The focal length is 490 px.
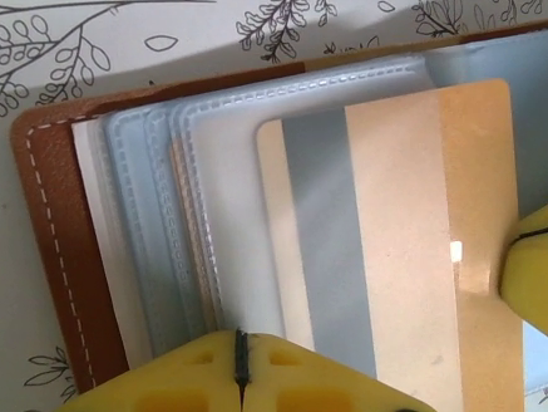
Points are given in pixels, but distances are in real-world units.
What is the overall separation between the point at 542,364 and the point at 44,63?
135mm

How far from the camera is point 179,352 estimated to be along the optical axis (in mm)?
82

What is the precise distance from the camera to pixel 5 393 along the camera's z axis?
0.08 meters

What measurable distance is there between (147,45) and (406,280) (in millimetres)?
71

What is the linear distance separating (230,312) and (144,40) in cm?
5.4

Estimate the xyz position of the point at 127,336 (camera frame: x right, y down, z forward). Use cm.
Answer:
(-2.7, 2.4, 8.8)

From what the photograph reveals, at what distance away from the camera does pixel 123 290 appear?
8.7cm

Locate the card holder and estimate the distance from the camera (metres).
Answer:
[58, 216], 0.081 metres

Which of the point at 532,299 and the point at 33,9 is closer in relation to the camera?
the point at 33,9

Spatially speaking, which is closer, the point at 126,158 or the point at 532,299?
the point at 126,158

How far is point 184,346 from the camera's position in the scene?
84 millimetres

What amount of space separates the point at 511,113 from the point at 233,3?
64mm

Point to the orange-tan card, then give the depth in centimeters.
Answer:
[390,241], 10.3 centimeters

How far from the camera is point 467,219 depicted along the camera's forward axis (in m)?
0.11

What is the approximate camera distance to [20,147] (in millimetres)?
78

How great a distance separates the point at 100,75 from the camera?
0.284 feet

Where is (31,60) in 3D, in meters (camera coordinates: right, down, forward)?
(-0.042, -0.025, 0.080)

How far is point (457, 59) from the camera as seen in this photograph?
0.11 metres
